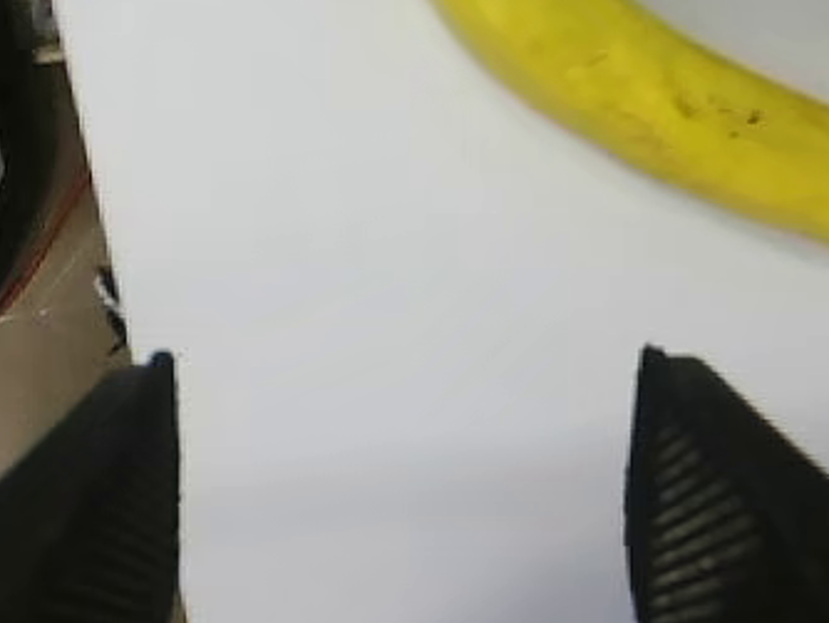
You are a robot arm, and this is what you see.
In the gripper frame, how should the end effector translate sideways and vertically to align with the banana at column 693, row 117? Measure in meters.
Right: 0.078 m, down: 0.040 m.
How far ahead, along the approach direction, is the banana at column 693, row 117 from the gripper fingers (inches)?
Approximately 7.4 in.
